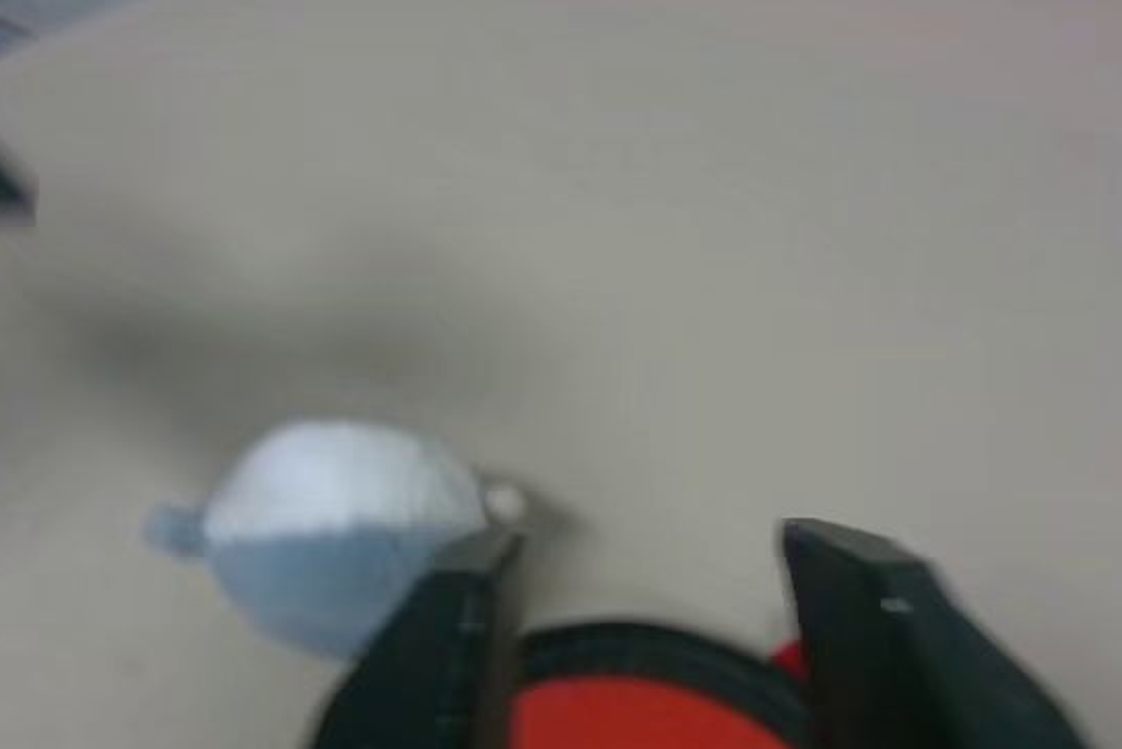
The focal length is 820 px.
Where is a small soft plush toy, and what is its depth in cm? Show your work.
Location: (331, 518)
Opposite edges: (233, 602), (426, 440)
Span in the image = sqrt((426 - 233)^2 + (602 - 440)^2) = 252 px
Actual span ≈ 6.6 cm
Depth = focal length * actual span / span in the image = 820 * 6.6 / 252 = 21.5 cm
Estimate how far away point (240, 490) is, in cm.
21.7
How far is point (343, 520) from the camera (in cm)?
20.6
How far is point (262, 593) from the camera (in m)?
0.21
